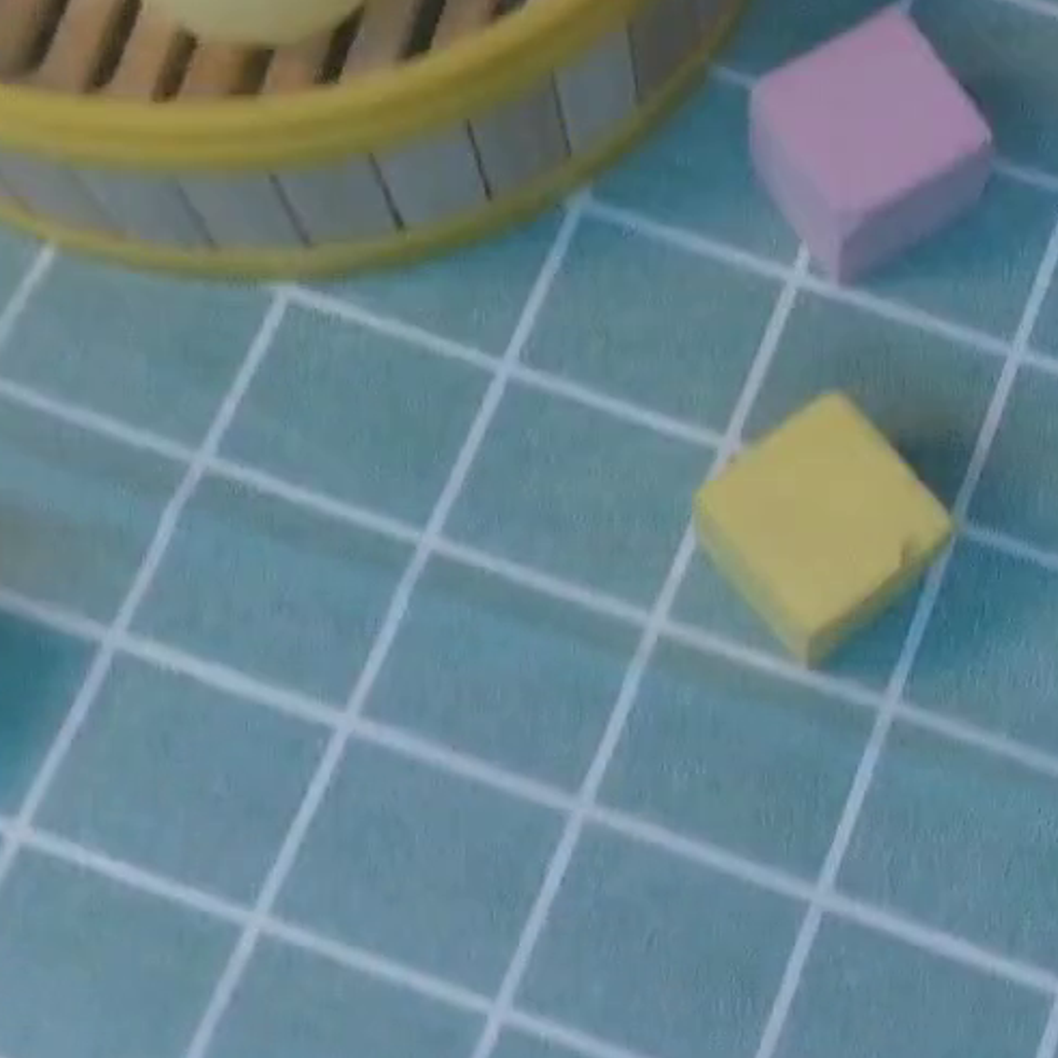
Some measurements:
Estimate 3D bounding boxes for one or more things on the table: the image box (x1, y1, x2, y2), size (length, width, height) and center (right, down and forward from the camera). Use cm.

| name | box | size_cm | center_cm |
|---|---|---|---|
| pink cube | [750, 9, 993, 282] | [4.1, 4.0, 3.6] | [6.8, -7.3, 39.4] |

